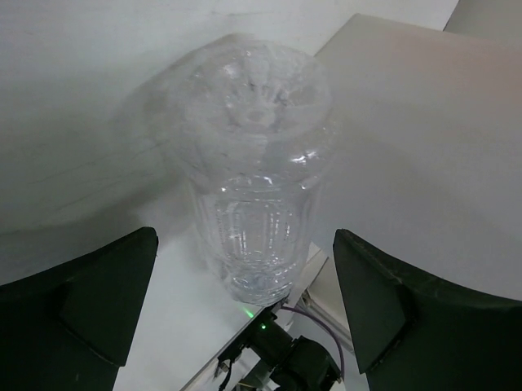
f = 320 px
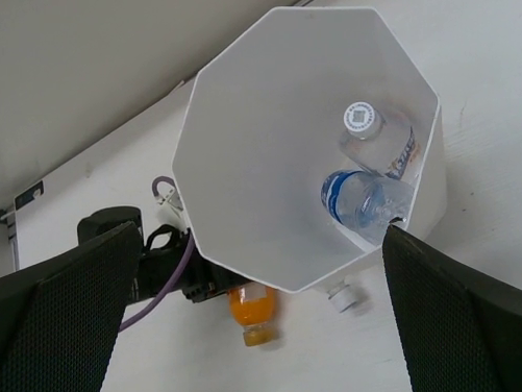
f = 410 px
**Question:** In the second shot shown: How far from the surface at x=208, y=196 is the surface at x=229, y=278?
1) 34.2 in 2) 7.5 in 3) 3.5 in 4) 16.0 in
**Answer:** 2)

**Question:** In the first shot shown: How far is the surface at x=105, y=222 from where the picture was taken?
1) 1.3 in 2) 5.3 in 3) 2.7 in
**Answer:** 2)

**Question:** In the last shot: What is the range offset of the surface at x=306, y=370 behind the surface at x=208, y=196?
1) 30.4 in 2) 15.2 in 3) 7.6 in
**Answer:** 3)

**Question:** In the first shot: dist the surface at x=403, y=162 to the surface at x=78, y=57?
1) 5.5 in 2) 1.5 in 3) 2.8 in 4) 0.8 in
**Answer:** 1)

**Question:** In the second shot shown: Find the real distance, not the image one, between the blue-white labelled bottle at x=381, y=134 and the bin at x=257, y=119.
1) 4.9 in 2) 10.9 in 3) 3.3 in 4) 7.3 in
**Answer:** 1)

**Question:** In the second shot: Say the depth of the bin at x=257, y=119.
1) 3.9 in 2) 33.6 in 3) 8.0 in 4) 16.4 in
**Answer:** 4)

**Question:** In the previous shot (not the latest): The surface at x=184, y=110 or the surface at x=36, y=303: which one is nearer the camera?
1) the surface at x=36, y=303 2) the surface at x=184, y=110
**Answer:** 1)

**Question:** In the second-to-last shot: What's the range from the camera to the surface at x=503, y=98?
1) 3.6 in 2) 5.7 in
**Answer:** 2)

